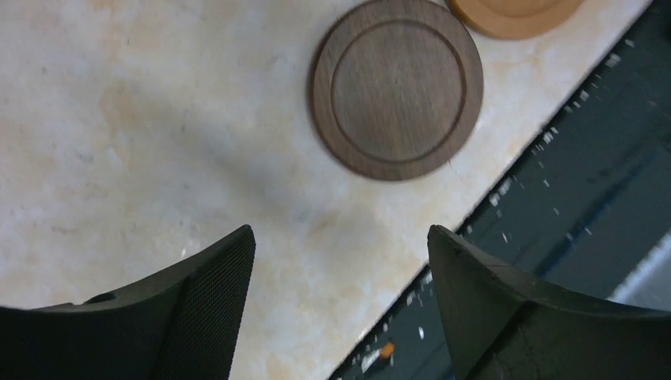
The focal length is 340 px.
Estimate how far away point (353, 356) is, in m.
0.21
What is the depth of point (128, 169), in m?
0.16
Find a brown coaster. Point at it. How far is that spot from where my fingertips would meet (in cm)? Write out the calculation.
Where the fingertips would meet: pixel (341, 234), depth ≈ 14.9 cm
Brown coaster: pixel (397, 94), depth ≈ 17.1 cm
Forward = object depth − fingertip depth = 17.1 − 14.9 = 2.2 cm
Right of the fingertips ≈ 2.8 cm
Down from the fingertips ≈ -6.7 cm
Total distance = √(forward² + right² + down²) = √(2.2² + 2.8² + (-6.7)²) = 7.6 cm
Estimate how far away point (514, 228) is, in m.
0.20
